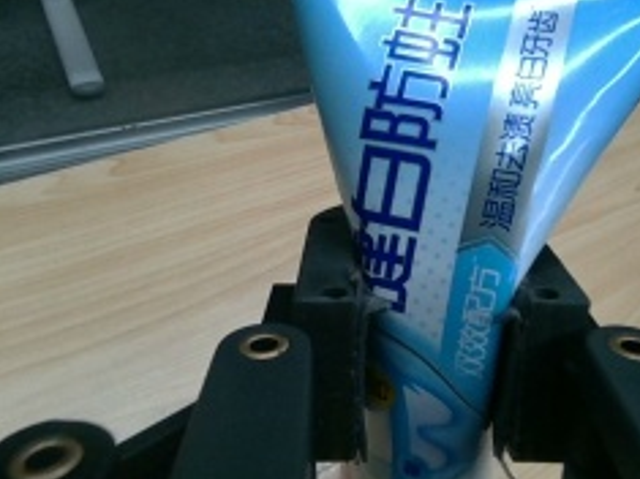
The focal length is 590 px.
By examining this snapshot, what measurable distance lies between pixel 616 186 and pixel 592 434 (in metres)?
0.422

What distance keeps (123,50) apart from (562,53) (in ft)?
4.898

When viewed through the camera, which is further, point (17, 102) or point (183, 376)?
point (17, 102)

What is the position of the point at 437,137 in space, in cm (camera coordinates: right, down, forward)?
(1.6, -1.4, 7.8)

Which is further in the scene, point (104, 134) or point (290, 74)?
point (290, 74)

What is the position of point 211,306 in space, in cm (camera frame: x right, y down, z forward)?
(-6.0, 3.7, 33.7)

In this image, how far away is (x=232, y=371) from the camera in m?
0.070

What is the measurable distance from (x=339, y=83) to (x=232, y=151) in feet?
1.101

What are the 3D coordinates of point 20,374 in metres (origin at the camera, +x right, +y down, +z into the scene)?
(-0.147, 0.066, 0.303)

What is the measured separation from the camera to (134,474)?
0.067m

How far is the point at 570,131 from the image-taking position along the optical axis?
77 mm

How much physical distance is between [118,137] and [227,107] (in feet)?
0.816

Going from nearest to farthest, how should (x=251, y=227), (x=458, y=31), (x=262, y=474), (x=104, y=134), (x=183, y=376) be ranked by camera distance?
1. (x=262, y=474)
2. (x=458, y=31)
3. (x=183, y=376)
4. (x=251, y=227)
5. (x=104, y=134)

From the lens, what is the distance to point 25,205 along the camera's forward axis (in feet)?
1.183

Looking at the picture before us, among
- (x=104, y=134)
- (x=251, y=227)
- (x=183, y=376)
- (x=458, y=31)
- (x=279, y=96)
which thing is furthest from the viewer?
(x=279, y=96)

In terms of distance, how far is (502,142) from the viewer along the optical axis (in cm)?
7.7

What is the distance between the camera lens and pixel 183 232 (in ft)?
1.196

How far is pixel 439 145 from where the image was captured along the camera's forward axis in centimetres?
7.9

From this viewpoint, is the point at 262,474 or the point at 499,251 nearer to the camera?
the point at 262,474

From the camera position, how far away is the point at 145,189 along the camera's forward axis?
380 millimetres

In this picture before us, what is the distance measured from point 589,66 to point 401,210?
1.23 inches

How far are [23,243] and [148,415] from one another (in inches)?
5.03

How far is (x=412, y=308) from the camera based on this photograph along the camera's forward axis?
8.4cm
